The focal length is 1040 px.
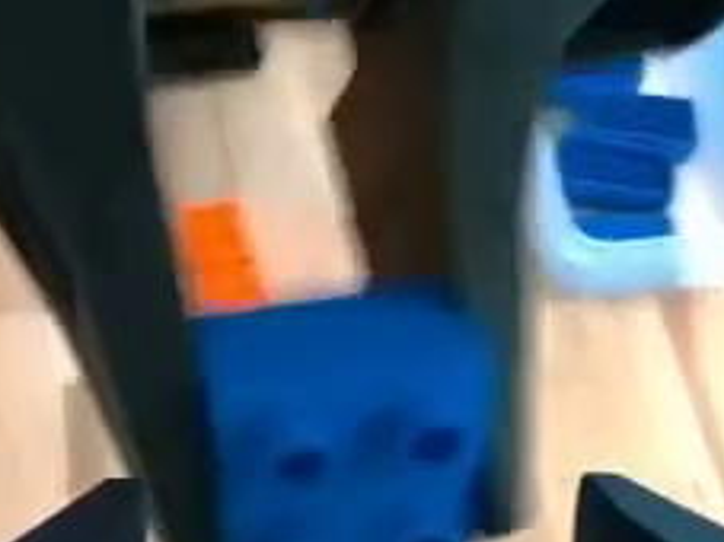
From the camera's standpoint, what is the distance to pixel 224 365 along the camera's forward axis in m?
0.112

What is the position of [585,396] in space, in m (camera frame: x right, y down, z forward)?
(0.110, 0.063, 0.523)

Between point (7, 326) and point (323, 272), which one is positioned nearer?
point (7, 326)

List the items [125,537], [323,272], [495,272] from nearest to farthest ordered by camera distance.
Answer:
[125,537] < [495,272] < [323,272]

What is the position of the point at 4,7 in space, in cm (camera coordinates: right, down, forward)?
(-3.6, -2.6, 10.3)

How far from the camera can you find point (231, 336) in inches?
4.61

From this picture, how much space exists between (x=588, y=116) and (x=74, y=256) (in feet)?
1.662

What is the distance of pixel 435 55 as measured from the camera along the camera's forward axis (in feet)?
0.416

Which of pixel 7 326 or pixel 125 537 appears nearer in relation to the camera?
pixel 125 537

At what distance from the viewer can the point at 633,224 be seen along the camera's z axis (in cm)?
56.2

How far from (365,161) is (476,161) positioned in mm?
26

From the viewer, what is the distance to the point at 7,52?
10.3 centimetres

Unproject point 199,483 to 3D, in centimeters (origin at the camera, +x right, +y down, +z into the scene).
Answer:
(-1.8, 2.4, 11.3)

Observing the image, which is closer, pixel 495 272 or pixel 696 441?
pixel 495 272

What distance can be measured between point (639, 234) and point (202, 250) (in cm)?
22.8

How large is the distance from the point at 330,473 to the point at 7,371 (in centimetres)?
40.4

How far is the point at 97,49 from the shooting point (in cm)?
10.5

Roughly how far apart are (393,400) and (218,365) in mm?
20

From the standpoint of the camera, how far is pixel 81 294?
10.7 cm

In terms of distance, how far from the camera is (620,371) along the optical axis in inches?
21.02

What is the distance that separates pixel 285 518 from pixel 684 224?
0.487m

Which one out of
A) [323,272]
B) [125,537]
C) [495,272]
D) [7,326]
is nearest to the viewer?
[125,537]

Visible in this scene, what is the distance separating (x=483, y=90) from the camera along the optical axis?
12.7 cm
